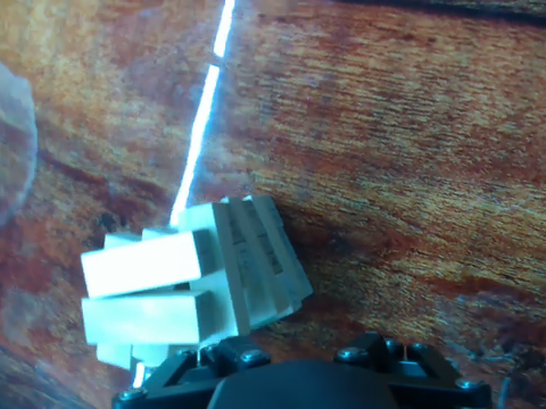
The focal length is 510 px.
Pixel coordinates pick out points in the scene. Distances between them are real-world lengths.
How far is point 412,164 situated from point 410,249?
55mm

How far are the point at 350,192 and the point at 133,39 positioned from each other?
21.0cm

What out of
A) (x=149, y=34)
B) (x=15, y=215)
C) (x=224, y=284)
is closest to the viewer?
(x=224, y=284)

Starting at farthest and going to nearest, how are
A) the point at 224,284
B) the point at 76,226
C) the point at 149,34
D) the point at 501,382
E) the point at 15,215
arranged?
the point at 15,215, the point at 76,226, the point at 149,34, the point at 501,382, the point at 224,284

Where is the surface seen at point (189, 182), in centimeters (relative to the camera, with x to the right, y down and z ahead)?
(-6.3, -1.7, 39.3)

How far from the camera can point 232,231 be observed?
30.0cm

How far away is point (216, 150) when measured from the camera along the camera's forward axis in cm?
38.1

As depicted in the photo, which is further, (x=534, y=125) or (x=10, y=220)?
(x=10, y=220)

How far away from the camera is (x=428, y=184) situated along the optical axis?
1.040ft

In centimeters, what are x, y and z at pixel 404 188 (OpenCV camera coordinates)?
(8.4, -1.1, 32.4)

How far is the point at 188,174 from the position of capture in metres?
0.39

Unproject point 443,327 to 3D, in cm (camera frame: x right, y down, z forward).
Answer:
(10.7, 7.8, 31.9)

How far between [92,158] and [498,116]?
31.1cm

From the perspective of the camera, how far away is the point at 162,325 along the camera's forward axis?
0.28 m

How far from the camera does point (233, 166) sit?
37.6cm

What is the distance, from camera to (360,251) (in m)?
0.34

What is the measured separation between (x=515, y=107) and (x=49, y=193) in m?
0.37

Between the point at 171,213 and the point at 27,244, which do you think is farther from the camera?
the point at 27,244

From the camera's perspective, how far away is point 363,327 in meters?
0.34

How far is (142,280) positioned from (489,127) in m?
0.22

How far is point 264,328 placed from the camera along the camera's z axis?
0.38 metres

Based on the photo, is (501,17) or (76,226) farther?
(76,226)

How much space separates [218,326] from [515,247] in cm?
17.9
